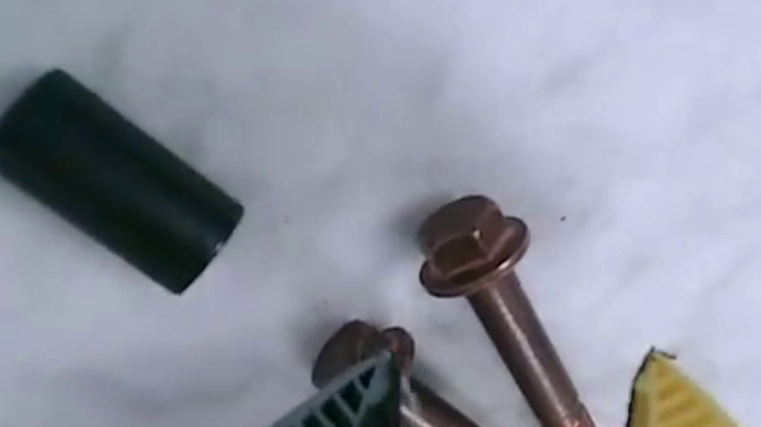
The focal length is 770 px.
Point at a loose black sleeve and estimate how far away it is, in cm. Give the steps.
Pixel: (113, 181)
Opposite edges: (78, 228), (145, 134)
Size in the image = sqrt((145 - 78)**2 + (228 - 134)**2) = 115 px
True size ~ 1.7 cm
Depth = focal length * true size / size in the image = 770 * 1.7 / 115 = 11.4 cm
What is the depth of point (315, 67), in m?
0.12
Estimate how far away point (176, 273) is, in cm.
11.3
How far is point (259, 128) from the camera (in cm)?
12.2
